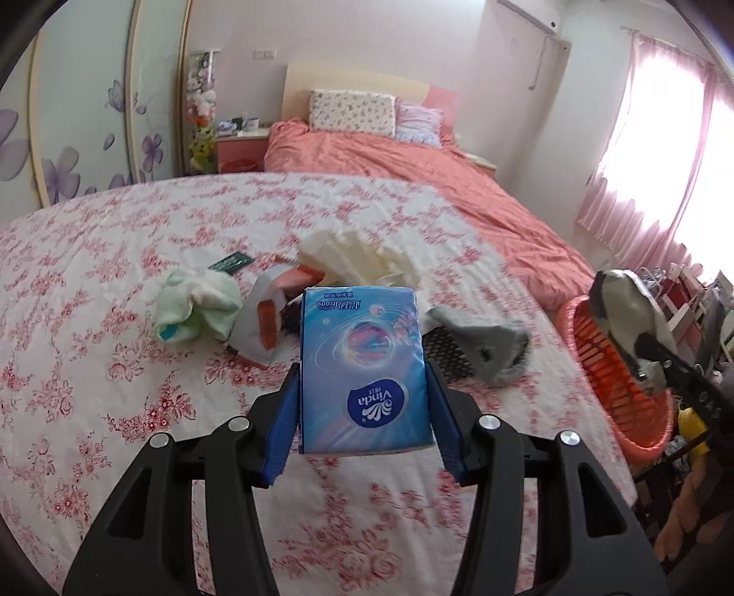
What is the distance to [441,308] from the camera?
0.731ft

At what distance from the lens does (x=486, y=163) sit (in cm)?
230.1

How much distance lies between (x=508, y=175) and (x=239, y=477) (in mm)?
3544

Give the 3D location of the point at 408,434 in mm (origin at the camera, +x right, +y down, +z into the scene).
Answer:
(16, 51, 98)

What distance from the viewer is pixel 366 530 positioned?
0.114 meters

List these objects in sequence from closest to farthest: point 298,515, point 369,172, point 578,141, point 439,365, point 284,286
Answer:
1. point 298,515
2. point 284,286
3. point 439,365
4. point 369,172
5. point 578,141

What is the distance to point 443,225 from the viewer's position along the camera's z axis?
0.384 m

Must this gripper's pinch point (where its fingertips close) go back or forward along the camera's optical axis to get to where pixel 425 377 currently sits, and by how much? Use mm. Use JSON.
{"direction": "back", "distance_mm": 20}

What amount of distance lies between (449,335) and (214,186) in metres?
0.387

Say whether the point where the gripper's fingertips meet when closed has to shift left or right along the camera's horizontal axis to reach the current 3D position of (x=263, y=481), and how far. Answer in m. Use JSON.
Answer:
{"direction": "left", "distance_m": 0.027}

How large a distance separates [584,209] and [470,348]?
2772 mm

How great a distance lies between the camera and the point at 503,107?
7.102ft

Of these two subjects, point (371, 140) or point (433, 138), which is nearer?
point (371, 140)

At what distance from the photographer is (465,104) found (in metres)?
2.118

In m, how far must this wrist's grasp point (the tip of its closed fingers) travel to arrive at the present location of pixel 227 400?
0.094

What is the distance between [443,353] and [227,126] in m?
2.213

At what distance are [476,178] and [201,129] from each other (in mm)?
2051

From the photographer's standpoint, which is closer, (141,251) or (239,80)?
(141,251)

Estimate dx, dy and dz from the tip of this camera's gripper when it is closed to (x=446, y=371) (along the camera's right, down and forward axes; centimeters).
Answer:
(6.0, 1.9, 7.0)

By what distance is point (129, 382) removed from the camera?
0.138 metres

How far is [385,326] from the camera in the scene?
0.395 feet

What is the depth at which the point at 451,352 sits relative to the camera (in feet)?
0.710

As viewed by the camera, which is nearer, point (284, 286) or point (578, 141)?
point (284, 286)

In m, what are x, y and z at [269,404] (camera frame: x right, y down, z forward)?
(-0.032, 0.035, 0.086)

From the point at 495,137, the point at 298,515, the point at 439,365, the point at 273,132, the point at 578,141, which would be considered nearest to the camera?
the point at 298,515

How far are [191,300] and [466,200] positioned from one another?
136.4 cm

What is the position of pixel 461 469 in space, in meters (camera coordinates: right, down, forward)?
(0.025, 0.045, 0.062)
